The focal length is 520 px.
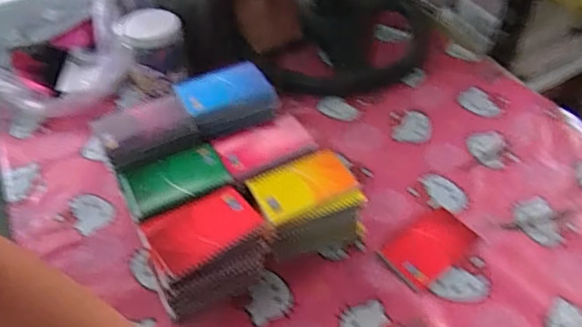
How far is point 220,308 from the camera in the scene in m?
0.689

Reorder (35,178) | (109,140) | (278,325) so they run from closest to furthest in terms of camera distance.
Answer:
1. (278,325)
2. (109,140)
3. (35,178)

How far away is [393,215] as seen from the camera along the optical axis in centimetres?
77.4

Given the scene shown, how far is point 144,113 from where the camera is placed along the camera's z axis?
78.4 centimetres

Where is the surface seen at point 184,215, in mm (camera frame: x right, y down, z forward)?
(-138, 67, 676)

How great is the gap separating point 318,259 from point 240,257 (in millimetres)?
132

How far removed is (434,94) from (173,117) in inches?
19.35

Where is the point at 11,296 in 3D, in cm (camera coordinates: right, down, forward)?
(-20.1, 9.5, 37.5)

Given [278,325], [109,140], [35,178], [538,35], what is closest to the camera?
[278,325]

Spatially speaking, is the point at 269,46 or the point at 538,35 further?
the point at 538,35

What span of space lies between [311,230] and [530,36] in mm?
803

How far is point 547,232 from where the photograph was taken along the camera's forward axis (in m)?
0.749

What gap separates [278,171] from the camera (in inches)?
28.82

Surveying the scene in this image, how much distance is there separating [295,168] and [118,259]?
0.933 ft

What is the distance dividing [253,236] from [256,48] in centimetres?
49.1

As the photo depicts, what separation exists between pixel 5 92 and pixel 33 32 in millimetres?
134

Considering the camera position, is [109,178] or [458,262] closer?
[458,262]

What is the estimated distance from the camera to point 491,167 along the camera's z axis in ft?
2.737

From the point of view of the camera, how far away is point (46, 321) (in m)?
0.383

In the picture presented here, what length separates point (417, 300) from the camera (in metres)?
0.680

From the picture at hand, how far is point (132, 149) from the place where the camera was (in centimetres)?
74.9

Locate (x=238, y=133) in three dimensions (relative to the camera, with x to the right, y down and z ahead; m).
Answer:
(-0.080, -0.046, 0.793)
